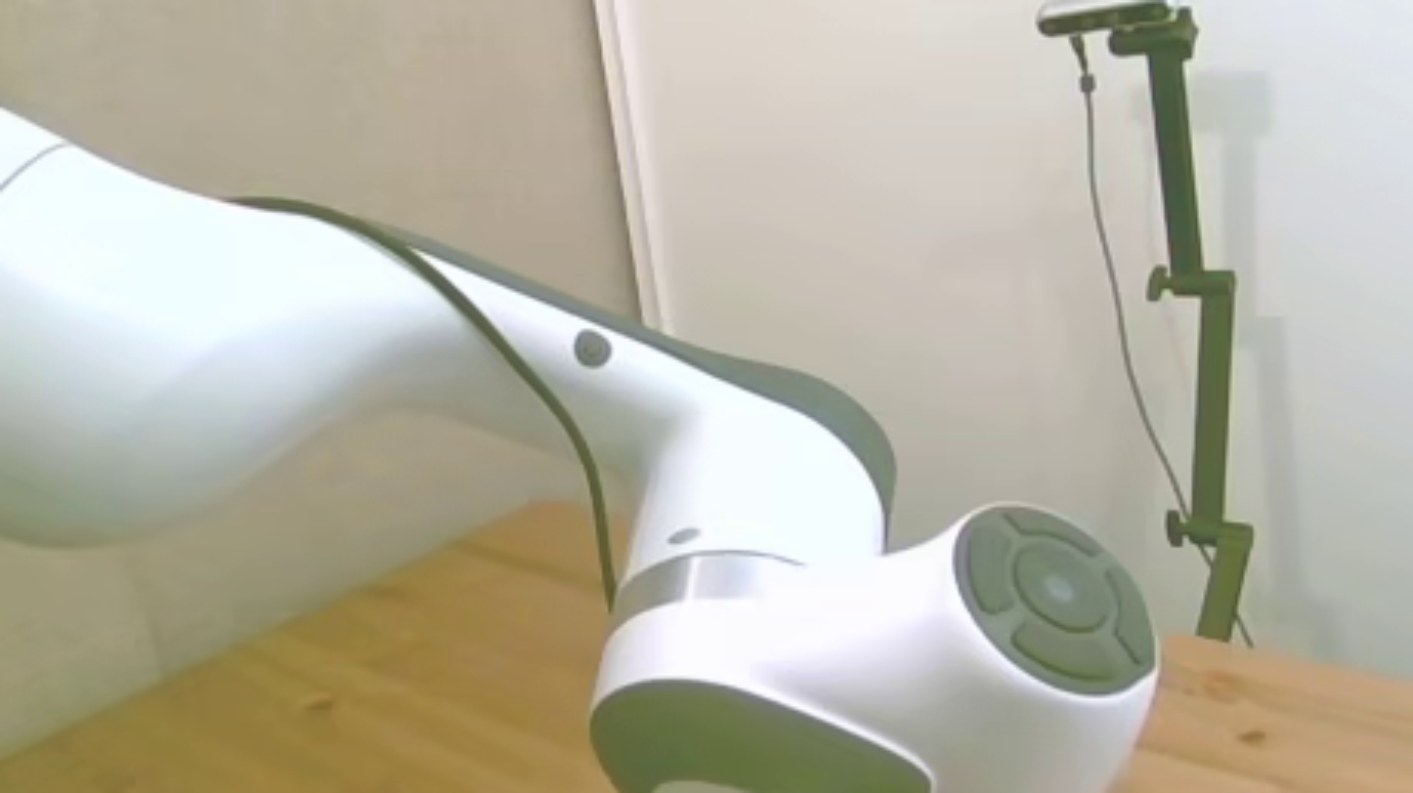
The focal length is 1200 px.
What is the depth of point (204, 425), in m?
0.325
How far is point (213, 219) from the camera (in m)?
0.348
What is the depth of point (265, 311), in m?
0.339
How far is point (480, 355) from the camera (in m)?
0.418
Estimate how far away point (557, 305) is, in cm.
43.1
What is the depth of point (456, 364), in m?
0.418
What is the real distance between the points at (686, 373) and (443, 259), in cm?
9.7
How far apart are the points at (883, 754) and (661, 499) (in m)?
0.120
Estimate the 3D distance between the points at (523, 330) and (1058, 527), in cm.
19.1
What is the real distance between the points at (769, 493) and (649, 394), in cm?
6.1
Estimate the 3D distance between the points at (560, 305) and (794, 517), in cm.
11.3
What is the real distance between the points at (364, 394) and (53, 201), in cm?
11.3
